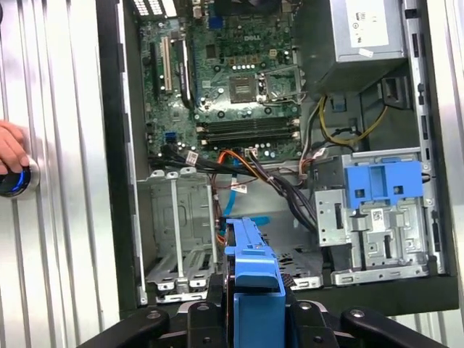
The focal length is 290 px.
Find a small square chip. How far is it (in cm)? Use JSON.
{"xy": [242, 86], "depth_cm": 45.9}
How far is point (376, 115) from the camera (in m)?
0.424
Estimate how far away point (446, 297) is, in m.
0.303
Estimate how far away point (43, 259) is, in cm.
46.2
